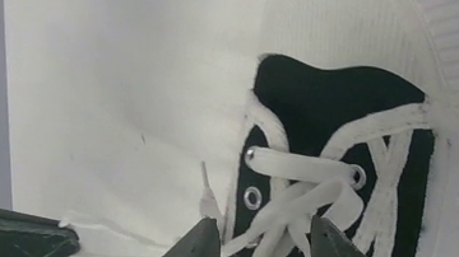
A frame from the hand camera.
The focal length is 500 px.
Rotate the picture 90 degrees anticlockwise: which edge, bottom or top, is the black tongue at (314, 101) now closer to?
=> top
Which way should I slide the crop box to centre the sneaker, right or left?
=> right
To move the sneaker to the centre of the picture, should it be slid left or right?
=> left
